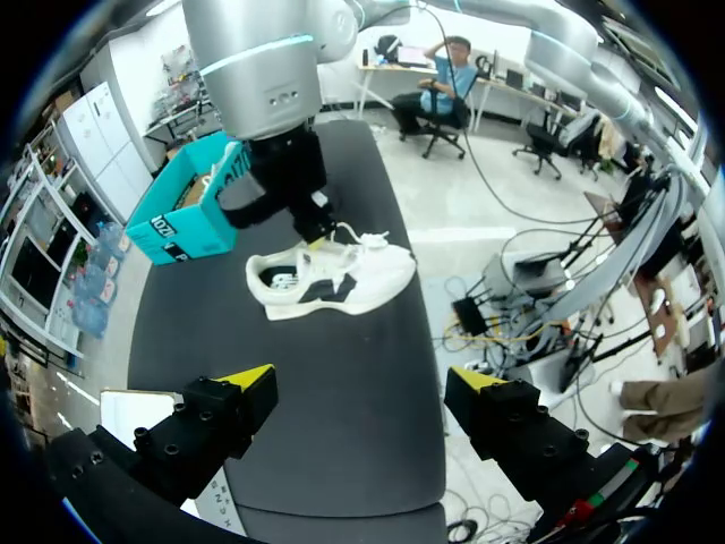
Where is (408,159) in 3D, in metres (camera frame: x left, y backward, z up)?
(-0.412, -1.962, 1.082)

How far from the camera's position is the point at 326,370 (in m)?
0.37

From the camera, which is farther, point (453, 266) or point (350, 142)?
point (453, 266)

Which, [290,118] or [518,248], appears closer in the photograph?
[290,118]

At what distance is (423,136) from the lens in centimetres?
221.6

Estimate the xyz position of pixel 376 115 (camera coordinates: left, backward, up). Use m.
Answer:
(-0.173, -2.544, 2.084)

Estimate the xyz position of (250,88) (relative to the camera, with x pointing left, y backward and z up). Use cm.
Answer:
(8.0, -11.7, 13.5)

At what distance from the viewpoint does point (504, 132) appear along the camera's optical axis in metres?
2.54

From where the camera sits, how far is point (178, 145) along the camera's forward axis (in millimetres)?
2056

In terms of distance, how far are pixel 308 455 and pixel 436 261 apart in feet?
4.13

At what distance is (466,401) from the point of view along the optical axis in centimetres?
8.1

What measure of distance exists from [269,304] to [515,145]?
3.41 metres

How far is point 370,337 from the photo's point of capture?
39.8cm

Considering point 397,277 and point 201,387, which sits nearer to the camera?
point 201,387

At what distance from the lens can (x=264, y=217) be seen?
21.5 centimetres

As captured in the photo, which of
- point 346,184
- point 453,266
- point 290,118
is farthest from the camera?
point 453,266

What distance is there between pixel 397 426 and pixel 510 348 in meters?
0.88

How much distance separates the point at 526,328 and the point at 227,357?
117.0cm

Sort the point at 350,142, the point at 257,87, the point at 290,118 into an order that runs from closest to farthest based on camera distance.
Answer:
the point at 257,87, the point at 290,118, the point at 350,142

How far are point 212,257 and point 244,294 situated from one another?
0.15m

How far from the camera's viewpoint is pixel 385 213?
1.794 ft

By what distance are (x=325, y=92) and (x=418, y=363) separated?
3265 millimetres

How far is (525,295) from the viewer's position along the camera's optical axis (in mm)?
892
